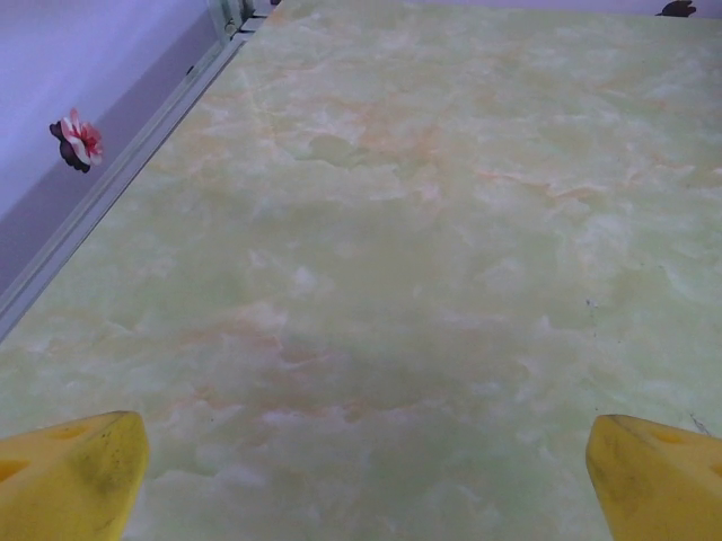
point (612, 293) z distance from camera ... 0.206 meters
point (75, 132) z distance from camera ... 0.316 meters
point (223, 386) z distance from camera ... 0.191 meters
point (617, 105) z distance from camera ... 0.290 meters
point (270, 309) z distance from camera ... 0.212 meters
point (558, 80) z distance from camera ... 0.310 meters
